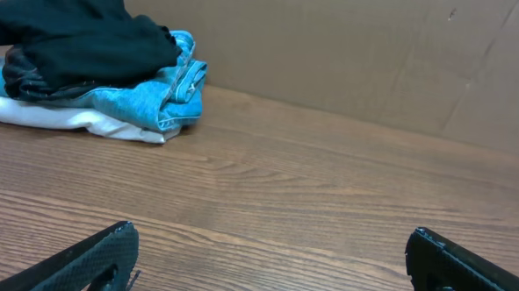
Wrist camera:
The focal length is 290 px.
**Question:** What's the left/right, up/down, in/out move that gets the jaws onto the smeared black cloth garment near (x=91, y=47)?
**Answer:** The smeared black cloth garment near (x=91, y=47) is 22.6 centimeters left, 1.8 centimeters up and 29.0 centimeters forward.

